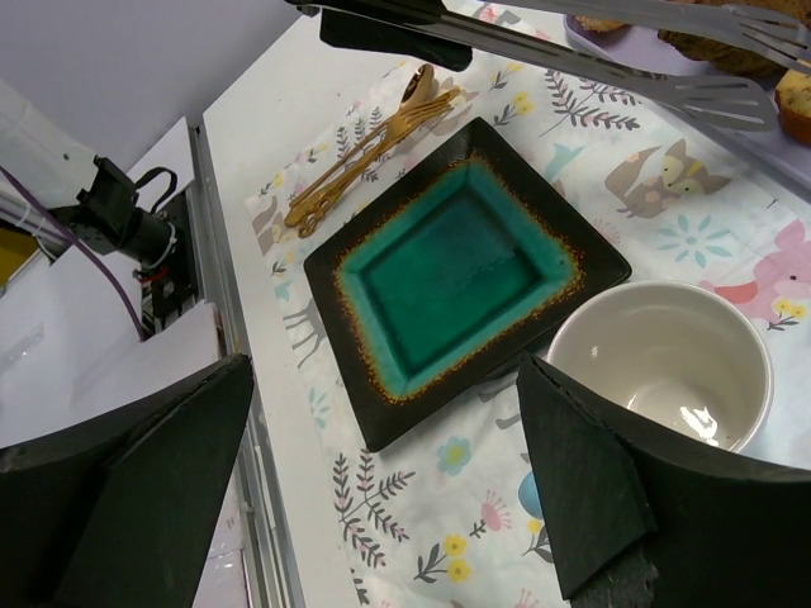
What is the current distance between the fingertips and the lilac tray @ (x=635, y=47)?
37.2cm
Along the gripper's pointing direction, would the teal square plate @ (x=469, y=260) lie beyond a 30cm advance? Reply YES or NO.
NO
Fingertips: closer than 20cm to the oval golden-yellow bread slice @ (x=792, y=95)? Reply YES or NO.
NO
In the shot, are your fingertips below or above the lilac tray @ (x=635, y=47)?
below
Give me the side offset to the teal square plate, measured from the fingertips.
5.4cm to the right
